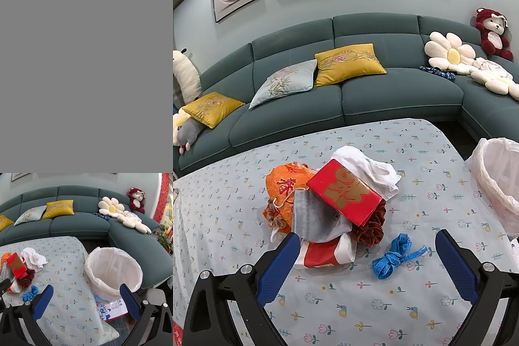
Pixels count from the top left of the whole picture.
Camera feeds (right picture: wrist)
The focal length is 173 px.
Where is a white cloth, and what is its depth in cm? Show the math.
Position in the image: (369, 168)
Edges: (342, 147), (398, 190)
Apparent span = sqrt((398 - 342)**2 + (190 - 147)**2) = 71 px
Real span ~ 13.1 cm
Depth = focal length * real span / apparent span = 173 * 13.1 / 71 = 31.9 cm
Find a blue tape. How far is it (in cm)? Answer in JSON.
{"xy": [394, 256], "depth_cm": 22.7}
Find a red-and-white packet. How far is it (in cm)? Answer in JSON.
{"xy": [323, 254], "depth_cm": 22.2}
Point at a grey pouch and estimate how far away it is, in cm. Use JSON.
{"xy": [316, 217], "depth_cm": 23.1}
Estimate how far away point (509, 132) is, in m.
0.539
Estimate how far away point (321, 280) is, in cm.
22.3
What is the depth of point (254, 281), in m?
0.061
